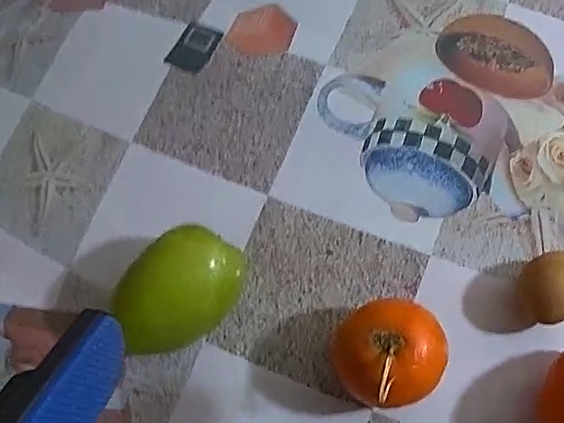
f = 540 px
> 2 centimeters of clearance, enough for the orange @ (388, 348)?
No.
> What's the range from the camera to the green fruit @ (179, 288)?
16.3 centimeters.
